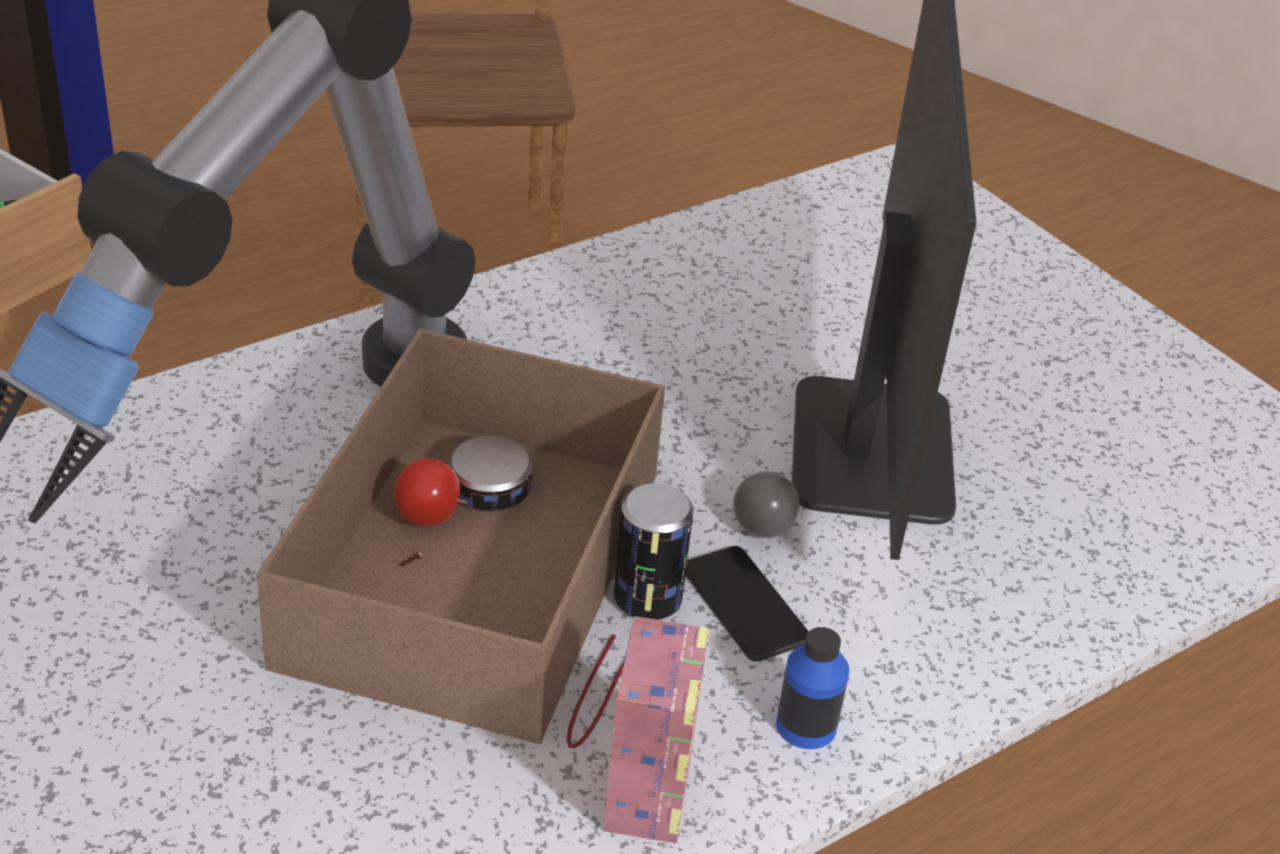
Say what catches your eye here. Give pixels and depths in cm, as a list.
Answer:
- can (492, 473): 174.8 cm

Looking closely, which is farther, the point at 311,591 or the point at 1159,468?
the point at 1159,468

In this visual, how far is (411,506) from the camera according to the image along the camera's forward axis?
1693 mm

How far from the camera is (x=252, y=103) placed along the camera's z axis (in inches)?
59.63

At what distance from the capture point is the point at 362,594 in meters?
1.654

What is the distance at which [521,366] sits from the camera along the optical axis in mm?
1775

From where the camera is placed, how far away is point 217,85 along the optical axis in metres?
4.248

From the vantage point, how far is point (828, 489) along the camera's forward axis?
181.0 centimetres

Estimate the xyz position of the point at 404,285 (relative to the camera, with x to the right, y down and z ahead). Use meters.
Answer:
(-0.243, -0.146, 1.809)

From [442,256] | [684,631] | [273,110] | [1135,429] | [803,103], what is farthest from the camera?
[803,103]

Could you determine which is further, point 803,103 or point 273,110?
point 803,103

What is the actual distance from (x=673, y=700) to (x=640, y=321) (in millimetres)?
745

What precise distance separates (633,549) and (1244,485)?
71.1 centimetres

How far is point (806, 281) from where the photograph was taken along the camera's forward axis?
6.952 feet

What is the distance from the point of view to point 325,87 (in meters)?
1.566

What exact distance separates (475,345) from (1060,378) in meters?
0.686

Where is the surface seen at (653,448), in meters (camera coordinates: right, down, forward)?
(0.014, 0.022, 1.763)

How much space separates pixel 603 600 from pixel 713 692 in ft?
0.492
